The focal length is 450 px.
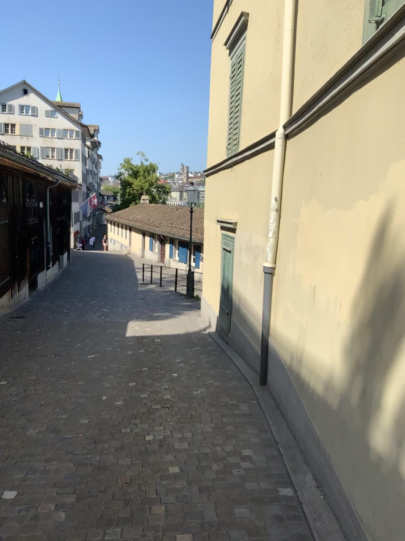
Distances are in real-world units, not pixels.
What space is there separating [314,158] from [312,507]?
234 centimetres

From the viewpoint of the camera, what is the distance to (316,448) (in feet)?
9.65

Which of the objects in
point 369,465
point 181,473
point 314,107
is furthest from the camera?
point 314,107

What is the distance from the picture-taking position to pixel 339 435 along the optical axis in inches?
97.6

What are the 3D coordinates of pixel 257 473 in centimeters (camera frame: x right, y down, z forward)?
(36, 138, 305)

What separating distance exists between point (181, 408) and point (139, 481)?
151cm

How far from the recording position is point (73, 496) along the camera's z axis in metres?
2.80

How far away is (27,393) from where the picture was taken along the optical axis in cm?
496

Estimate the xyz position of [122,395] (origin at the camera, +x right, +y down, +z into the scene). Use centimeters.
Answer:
(-88, 137, 491)

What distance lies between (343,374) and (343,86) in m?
1.70

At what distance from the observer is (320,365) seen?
296 centimetres

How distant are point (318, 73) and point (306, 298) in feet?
5.68

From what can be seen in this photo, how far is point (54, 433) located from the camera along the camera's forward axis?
384 centimetres

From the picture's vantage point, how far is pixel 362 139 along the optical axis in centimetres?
238

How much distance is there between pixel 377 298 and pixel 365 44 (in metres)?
1.33

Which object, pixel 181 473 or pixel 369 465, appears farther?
pixel 181 473

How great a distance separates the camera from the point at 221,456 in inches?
131

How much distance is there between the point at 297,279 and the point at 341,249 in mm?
1157

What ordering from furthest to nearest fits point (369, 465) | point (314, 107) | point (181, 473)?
1. point (314, 107)
2. point (181, 473)
3. point (369, 465)

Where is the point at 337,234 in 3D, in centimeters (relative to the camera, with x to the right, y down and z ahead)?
(81, -21, 274)

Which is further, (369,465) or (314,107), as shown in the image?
(314,107)

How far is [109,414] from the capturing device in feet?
14.1
